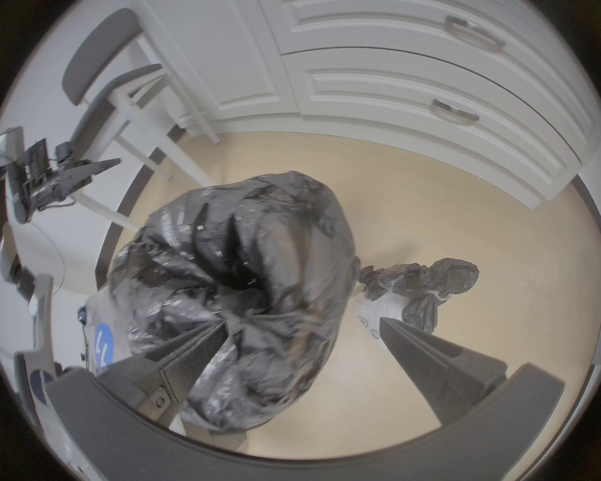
In camera coordinates, the point at (372, 303) has a depth of 23.0 centimetres.
The point at (345, 355) appears at a camera distance of 26.7 centimetres.
Seen from the camera, the point at (403, 211) lies at a depth of 32.6 centimetres.
Taking depth into account, the point at (345, 355) and the point at (362, 231) are 25.6 centimetres apart.
The scene depth at the point at (362, 231) is 33.8 centimetres.
Relative to the camera, the point at (412, 242) sits at a depth of 30.1 centimetres.
The distance between the lens and the point at (233, 149) is 57.8 centimetres.
The point at (310, 125) appears at a camera distance of 45.2 centimetres.
